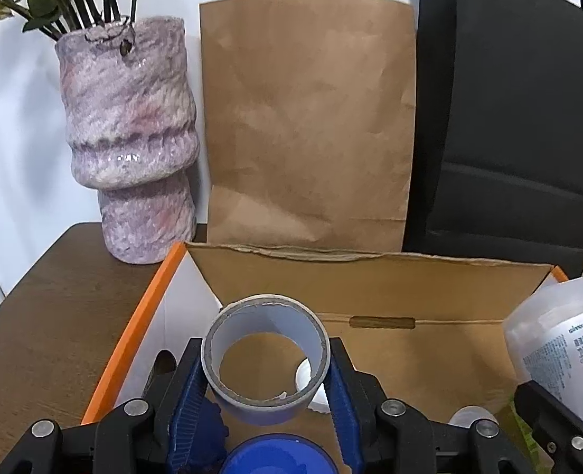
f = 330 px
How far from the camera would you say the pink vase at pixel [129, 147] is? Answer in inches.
9.4 inches.

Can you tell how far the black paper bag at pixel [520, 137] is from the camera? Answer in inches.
The black paper bag at pixel [520, 137] sits about 8.9 inches away.

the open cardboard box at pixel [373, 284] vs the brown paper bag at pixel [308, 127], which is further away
The brown paper bag.

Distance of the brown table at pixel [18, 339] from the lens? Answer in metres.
Depth: 0.206 metres.

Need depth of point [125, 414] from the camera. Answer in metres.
0.062 metres from the camera.

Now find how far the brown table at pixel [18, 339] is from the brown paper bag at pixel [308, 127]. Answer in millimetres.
I get 330 millimetres.

